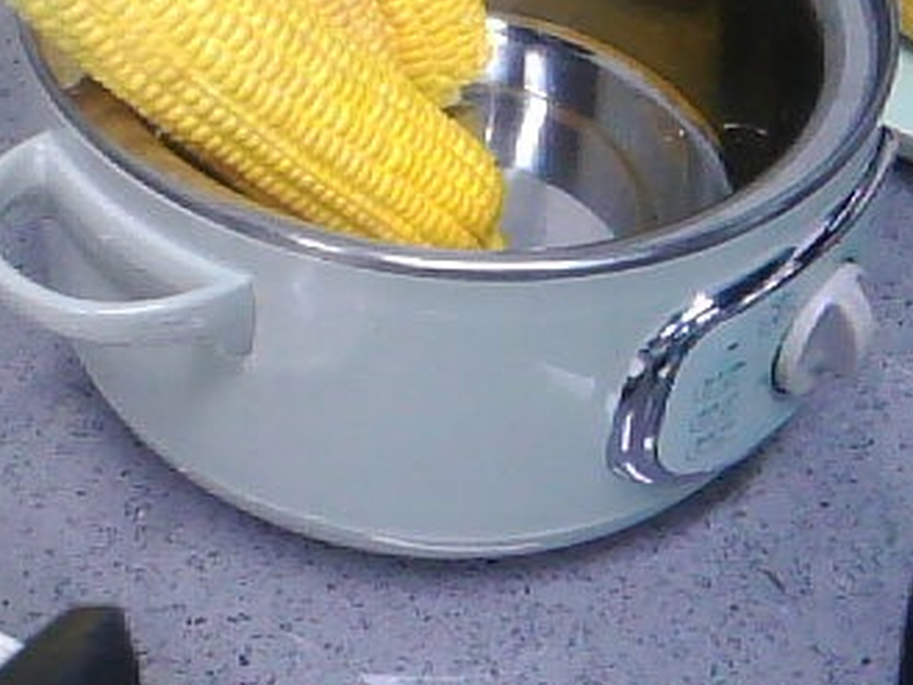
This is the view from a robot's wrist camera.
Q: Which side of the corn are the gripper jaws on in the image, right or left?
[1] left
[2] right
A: [2] right
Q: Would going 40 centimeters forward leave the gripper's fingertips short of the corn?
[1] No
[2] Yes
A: [1] No
